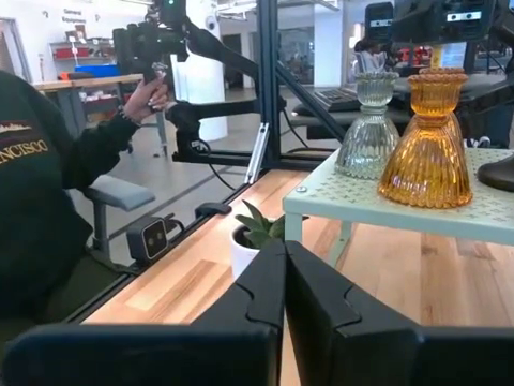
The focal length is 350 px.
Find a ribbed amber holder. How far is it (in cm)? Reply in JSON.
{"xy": [425, 177], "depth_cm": 25.3}
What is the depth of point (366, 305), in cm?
6.4
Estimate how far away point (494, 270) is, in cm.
40.4
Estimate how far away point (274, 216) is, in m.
0.57
